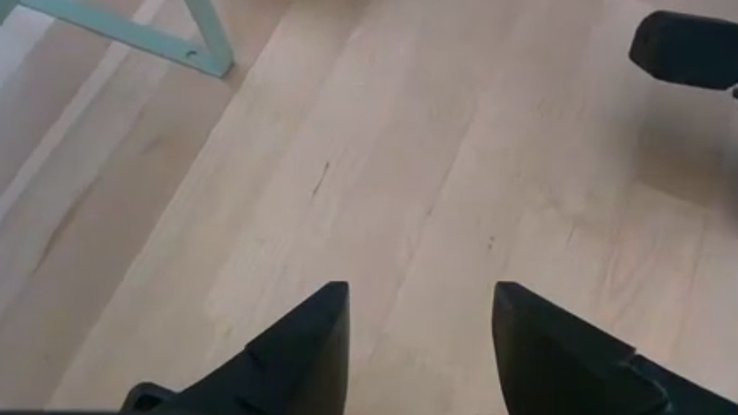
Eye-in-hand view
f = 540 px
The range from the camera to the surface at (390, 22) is 35 centimeters.
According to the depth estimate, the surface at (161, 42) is 35 centimeters from the camera.
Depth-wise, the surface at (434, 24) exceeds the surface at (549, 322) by 27 centimeters.
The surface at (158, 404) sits 22 centimeters from the camera.
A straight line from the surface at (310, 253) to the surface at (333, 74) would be 12 centimeters long.
